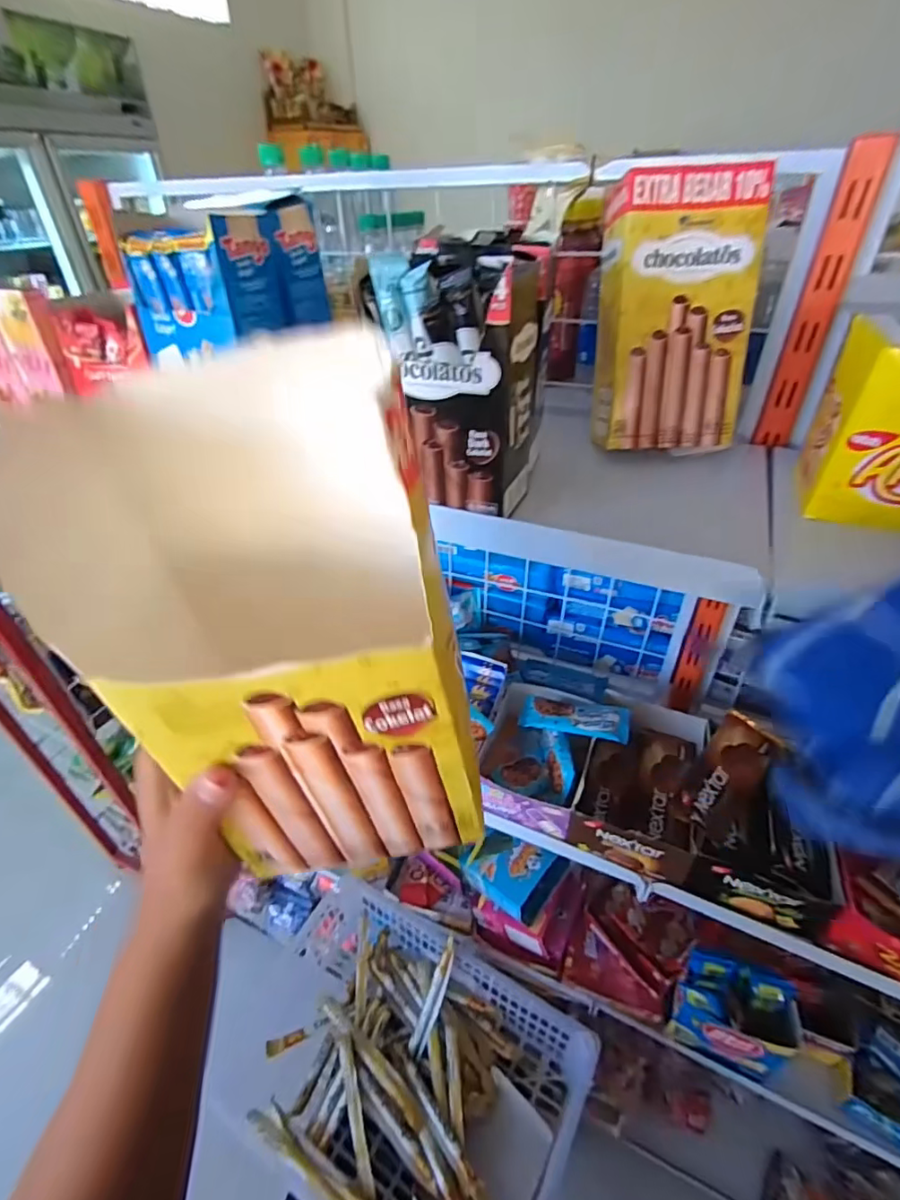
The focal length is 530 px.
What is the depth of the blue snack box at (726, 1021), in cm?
71.9
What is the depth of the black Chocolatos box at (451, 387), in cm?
38.8
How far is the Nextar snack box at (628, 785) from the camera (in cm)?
62.5
